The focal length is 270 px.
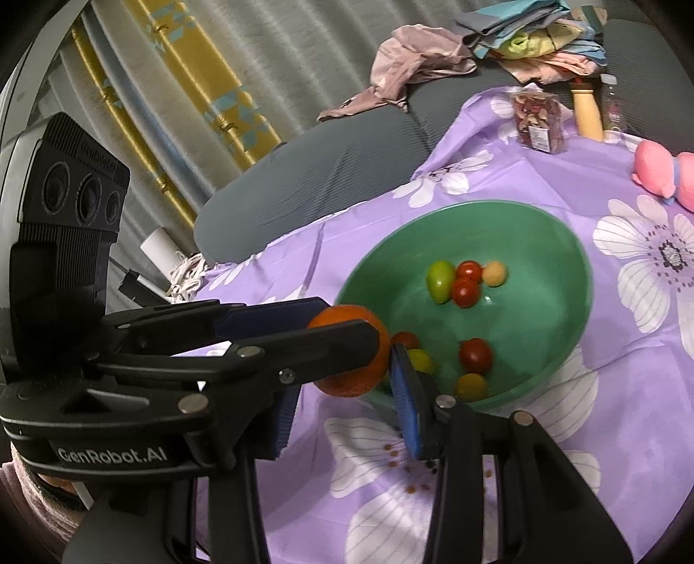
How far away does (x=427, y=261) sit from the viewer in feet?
0.93

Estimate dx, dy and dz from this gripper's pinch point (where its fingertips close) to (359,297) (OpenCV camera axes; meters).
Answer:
(0.009, -0.023, 0.123)

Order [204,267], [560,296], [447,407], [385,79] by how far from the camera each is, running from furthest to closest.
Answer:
[204,267], [385,79], [560,296], [447,407]

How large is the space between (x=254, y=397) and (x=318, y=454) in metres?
0.19

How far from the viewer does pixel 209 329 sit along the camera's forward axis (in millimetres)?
119

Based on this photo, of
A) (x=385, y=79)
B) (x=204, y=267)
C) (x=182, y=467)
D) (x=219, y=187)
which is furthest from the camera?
(x=219, y=187)

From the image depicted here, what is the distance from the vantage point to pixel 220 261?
0.80m

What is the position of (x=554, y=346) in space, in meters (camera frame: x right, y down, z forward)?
(0.166, 0.051, 0.163)

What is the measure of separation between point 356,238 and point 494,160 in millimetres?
304

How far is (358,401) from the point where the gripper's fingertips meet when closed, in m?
0.10

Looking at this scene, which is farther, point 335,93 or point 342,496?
point 335,93

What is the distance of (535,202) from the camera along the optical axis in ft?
0.95

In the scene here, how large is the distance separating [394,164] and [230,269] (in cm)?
54.3

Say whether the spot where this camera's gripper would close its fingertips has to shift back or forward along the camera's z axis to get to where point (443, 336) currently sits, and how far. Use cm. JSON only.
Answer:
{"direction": "forward", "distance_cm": 11.3}

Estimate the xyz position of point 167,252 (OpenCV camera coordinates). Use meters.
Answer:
(-0.932, -0.159, 1.136)

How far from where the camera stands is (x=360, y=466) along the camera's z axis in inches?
5.84

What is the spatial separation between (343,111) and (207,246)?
0.60 m

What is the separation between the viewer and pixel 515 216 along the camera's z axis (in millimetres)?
205

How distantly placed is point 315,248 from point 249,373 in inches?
17.68

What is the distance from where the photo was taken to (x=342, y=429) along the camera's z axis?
0.617 feet

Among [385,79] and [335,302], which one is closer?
[335,302]

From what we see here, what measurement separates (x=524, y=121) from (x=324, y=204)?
51.1 centimetres

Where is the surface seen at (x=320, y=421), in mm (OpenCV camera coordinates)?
(-26, 127, 221)

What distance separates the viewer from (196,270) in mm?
829

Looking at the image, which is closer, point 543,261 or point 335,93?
point 543,261

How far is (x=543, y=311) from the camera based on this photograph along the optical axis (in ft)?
0.62

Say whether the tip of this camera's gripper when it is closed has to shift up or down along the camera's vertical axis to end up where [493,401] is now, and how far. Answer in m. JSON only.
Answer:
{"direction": "down", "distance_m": 0.022}
